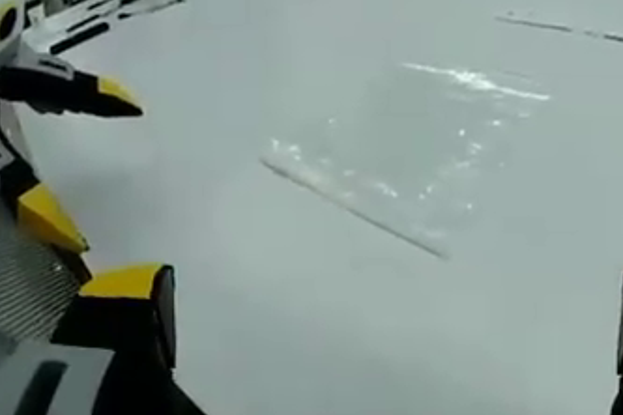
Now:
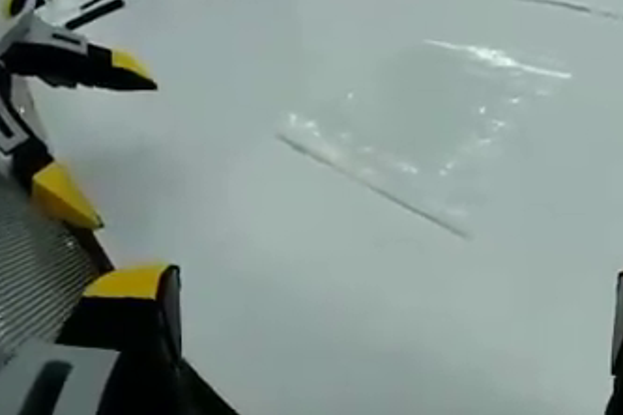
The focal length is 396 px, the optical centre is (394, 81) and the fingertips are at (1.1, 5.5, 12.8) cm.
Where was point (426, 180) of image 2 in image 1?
[406, 203]
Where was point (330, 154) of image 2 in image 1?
[311, 178]
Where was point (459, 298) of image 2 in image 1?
[441, 317]
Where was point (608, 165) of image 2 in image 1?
[590, 183]
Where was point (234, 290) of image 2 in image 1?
[220, 309]
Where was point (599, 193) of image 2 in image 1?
[580, 211]
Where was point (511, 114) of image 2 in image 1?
[492, 136]
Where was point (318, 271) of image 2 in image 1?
[302, 292]
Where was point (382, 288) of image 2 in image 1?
[365, 309]
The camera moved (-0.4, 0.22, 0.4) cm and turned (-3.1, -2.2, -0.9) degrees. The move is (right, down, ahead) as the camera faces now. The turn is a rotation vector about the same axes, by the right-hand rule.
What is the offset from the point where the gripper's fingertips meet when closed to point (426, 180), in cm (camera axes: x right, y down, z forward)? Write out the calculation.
In image 1: (406, 203)
Lens distortion: small
Without the rotation = (406, 203) rotated by (3.1, 2.2, 0.9) degrees = (419, 180)
Parallax in x = 419 - 426 = -7 px, too small to triangulate
Depth by eye ≈ 25.3 cm
Right of the camera ≈ 2.1 cm
Down from the camera ≈ 6.5 cm
Offset = (right, down, depth) - fingertips = (2.1, 6.5, 25.3) - (1.1, 5.5, 12.8) = (1.0, 1.0, 12.5) cm
Would the fingertips close on that exact spot? no
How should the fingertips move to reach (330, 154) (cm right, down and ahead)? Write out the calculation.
In image 1: (311, 178)
Lens distortion: small
Without the rotation = (311, 178) rotated by (3.1, 2.2, 0.9) degrees = (326, 154)
Parallax in x = 326 - 330 = -4 px, too small to triangulate
Depth by eye ≈ 28.1 cm
Right of the camera = (x - centre x) · depth / focal length = (330 - 394) · 28.1 / 396 = -4.5 cm
Down from the camera = (y - centre y) · depth / focal length = (154 - 81) · 28.1 / 396 = 5.2 cm
Offset = (right, down, depth) - fingertips = (-4.5, 5.2, 28.1) - (1.1, 5.5, 12.8) = (-5.6, -0.3, 15.3) cm
Would the fingertips close on that exact spot? no
